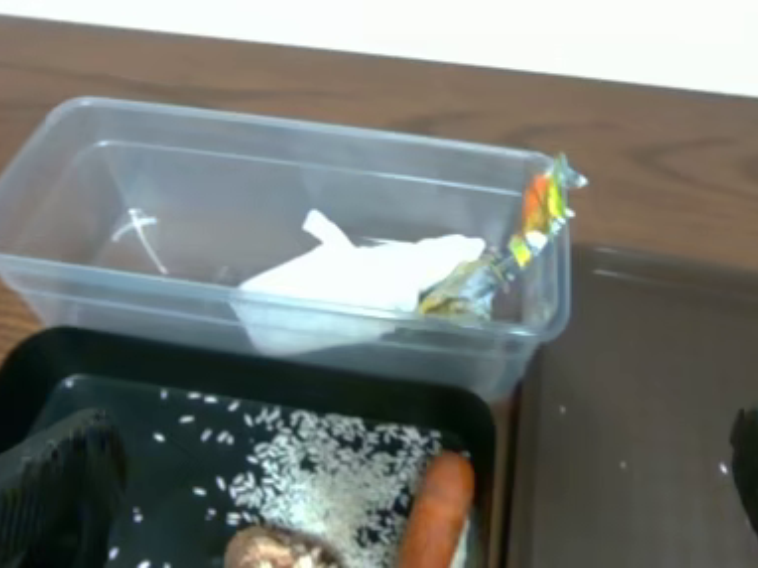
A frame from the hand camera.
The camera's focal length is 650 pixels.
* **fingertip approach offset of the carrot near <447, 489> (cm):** 15.9
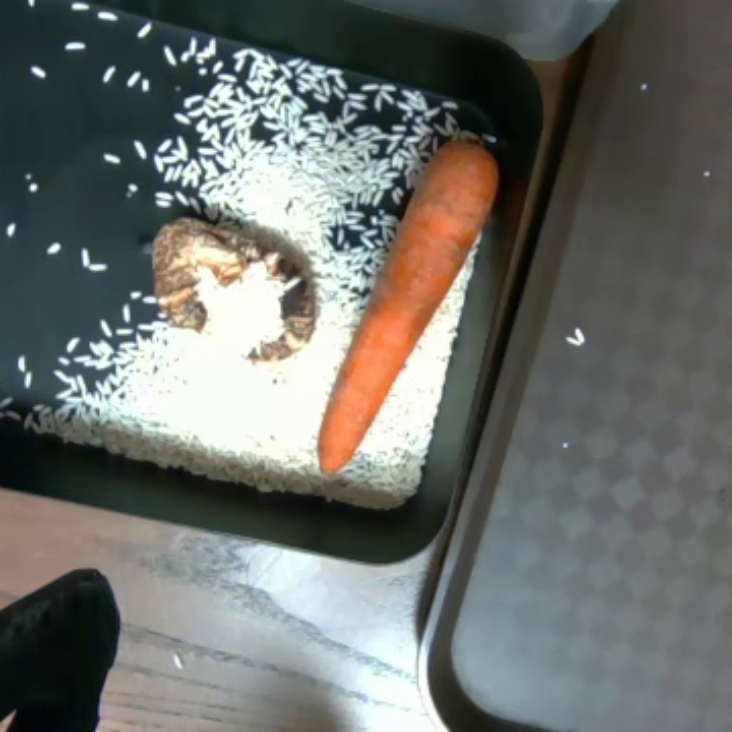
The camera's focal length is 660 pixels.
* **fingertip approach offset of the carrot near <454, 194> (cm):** 16.4
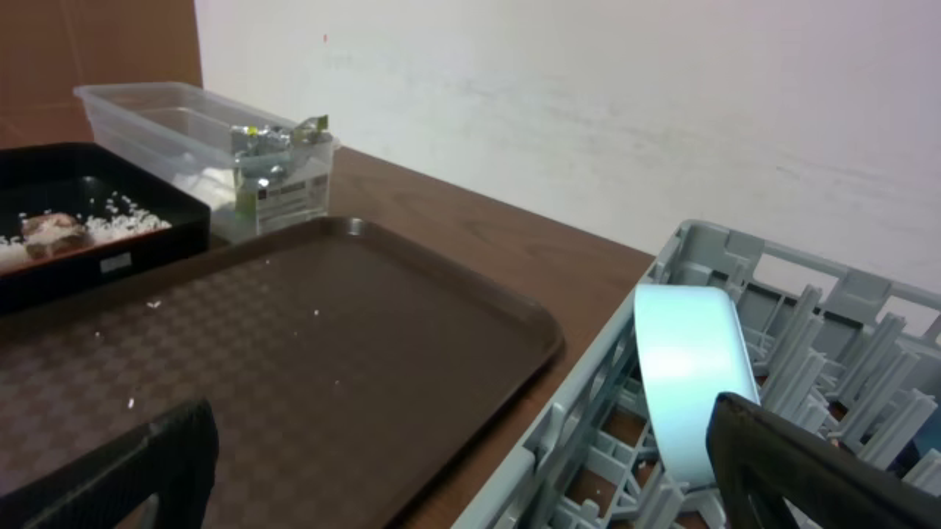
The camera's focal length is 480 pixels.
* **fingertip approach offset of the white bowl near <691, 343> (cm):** 12.6
